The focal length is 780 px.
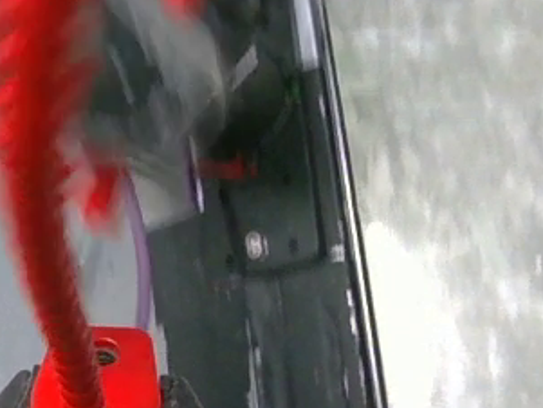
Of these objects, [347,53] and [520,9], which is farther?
[347,53]

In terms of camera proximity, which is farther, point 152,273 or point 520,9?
point 152,273

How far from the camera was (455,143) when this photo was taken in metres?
0.425

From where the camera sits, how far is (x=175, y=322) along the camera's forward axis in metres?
0.468

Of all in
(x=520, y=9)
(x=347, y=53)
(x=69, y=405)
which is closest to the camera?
(x=69, y=405)

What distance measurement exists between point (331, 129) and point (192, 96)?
36.6cm

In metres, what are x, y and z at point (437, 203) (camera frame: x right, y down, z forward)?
(0.082, 0.001, 0.421)

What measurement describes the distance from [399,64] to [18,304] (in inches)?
11.68

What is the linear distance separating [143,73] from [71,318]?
0.030m

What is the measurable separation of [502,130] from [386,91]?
0.219 ft

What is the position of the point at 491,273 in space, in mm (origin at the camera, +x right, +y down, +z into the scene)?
(104, 35, 399)

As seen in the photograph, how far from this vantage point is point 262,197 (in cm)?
46.0

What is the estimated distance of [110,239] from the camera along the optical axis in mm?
509

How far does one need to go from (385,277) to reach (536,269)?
0.236ft

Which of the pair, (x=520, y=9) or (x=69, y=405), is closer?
(x=69, y=405)

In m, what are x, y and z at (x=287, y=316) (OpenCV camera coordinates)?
(0.008, 0.063, 0.438)

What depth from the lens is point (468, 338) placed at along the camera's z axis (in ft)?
1.296

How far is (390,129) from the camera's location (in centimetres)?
44.3

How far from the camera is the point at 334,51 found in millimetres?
472

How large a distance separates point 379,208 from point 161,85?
349 millimetres

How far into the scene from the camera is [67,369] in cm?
8.6

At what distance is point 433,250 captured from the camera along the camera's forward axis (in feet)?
1.362

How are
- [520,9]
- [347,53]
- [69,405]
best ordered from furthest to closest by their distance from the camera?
1. [347,53]
2. [520,9]
3. [69,405]
